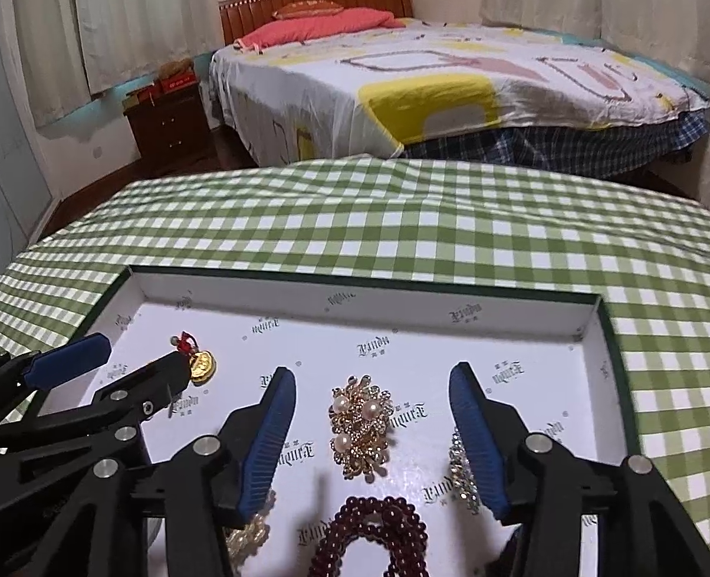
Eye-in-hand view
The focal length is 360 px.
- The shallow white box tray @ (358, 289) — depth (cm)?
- approx. 20.2 centimetres
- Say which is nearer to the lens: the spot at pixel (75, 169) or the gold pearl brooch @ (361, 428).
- the gold pearl brooch @ (361, 428)
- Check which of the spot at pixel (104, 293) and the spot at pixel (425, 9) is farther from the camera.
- the spot at pixel (425, 9)
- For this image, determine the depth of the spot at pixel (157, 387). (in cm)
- approx. 12.0 centimetres
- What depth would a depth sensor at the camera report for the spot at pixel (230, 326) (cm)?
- approx. 23.0 centimetres
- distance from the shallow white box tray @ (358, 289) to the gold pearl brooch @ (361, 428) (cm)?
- approx. 7.8 centimetres
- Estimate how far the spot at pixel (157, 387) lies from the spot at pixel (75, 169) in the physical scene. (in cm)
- approx. 260.9 centimetres
